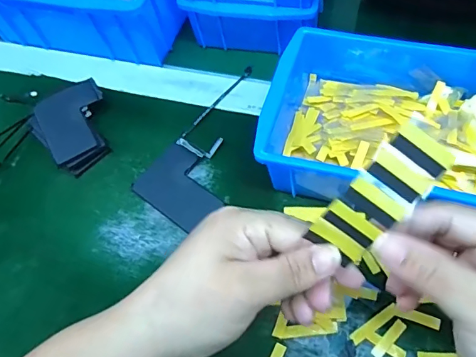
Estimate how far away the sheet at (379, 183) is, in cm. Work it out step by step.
Opposite edges: (422, 122), (315, 244)
Real span ≈ 7.9 cm
Span in the image = √((422 − 315)² + (244 − 122)²) = 162 px
Focal length ≈ 430 px
Depth = focal length × real span / span in the image = 430 × 7.9 / 162 = 21.0 cm
